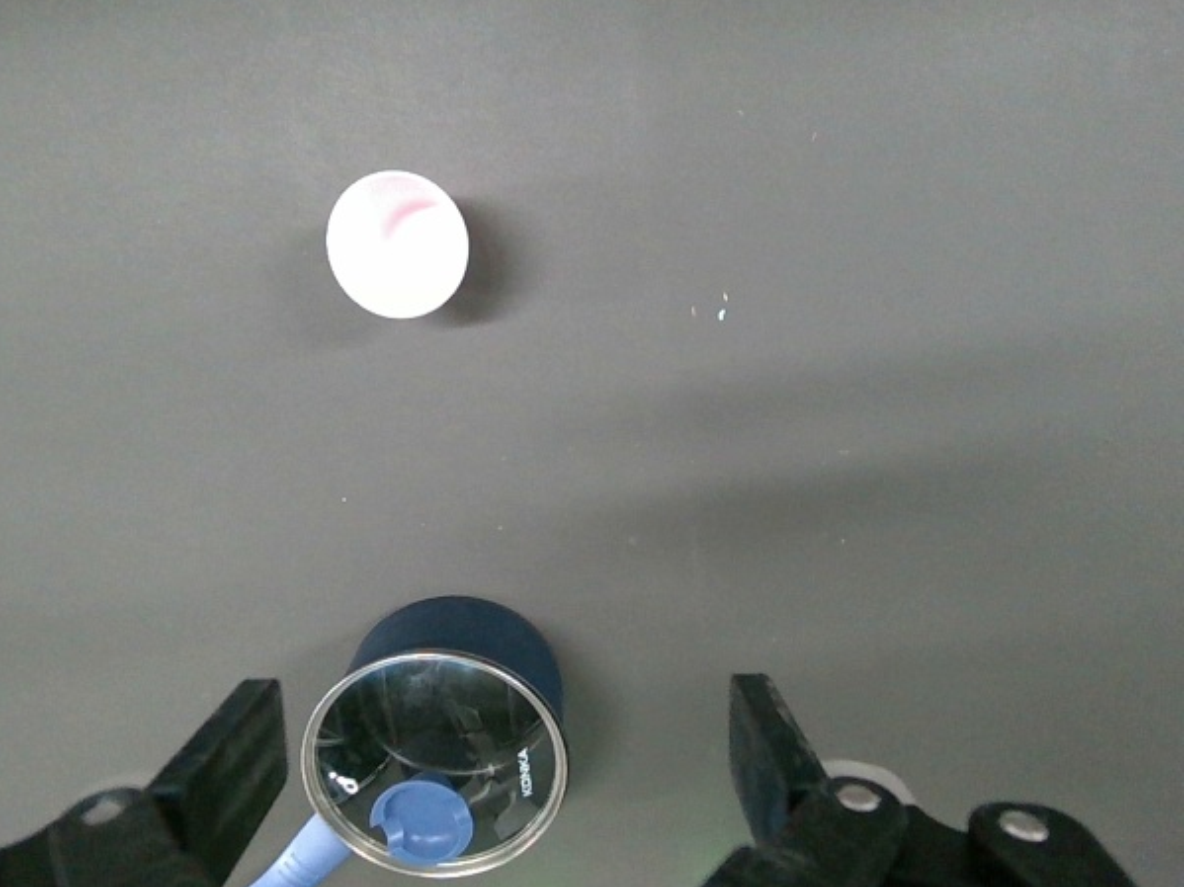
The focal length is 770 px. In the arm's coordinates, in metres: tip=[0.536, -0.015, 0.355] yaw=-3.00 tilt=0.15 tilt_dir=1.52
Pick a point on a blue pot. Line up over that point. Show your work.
Blue pot: at (459, 645)
Spot straight below the gripper: (557, 405)
Gap right in the picture ≈ -0.064 m
Gap up in the picture ≈ -0.141 m
Picture right, in the arm's axes = (cos(yaw), sin(yaw)) = (cos(-3.00), sin(-3.00)) = (-0.990, -0.141)
Picture up, in the arm's axes = (-sin(yaw), cos(yaw)) = (0.141, -0.990)
Move = gap right × picture right + gap up × picture up = -0.064 × (-0.990, -0.141) + (-0.141) × (0.141, -0.990) = (0.043, 0.149) m
New position = tip + move = (0.536, -0.015) + (0.043, 0.149) = (0.579, 0.134) m
Distance to move = √(0.043² + 0.149²) = 0.155 m
Already lined up (within 0.02 m)? 0.155 ≥ 0.02, so no
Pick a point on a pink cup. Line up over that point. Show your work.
Pink cup: at (396, 243)
Spot straight below the gripper: (557, 405)
Gap right in the picture ≈ -0.098 m
Gap up in the picture ≈ 0.108 m
Picture right, in the arm's axes = (cos(yaw), sin(yaw)) = (cos(-3.00), sin(-3.00)) = (-0.990, -0.141)
Picture up, in the arm's axes = (-sin(yaw), cos(yaw)) = (0.141, -0.990)
Move = gap right × picture right + gap up × picture up = -0.098 × (-0.990, -0.141) + 0.108 × (0.141, -0.990) = (0.112, -0.093) m
New position = tip + move = (0.536, -0.015) + (0.112, -0.093) = (0.648, -0.108) m
Distance to move = √(0.112² + (-0.093)²) = 0.146 m
Already lined up (within 0.02 m)? 0.146 ≥ 0.02, so no
